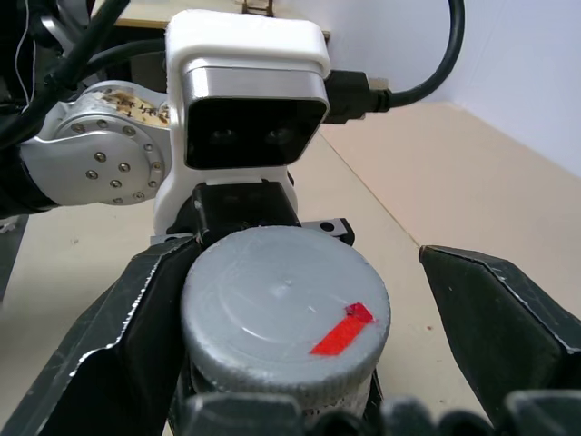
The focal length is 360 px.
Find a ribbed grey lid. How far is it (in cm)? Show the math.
Position in the image: (269, 290)
Edge pixels: (184, 293), (387, 335)
Span in pixels = sqrt((387 - 184)**2 + (335 - 293)**2) = 207 px
True span ~ 4.4 cm
Distance = focal length * true span / span in pixels = 360 * 4.4 / 207 = 7.7 cm
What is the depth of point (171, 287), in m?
0.07
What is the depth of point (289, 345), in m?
0.07
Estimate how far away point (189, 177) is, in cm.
13.9
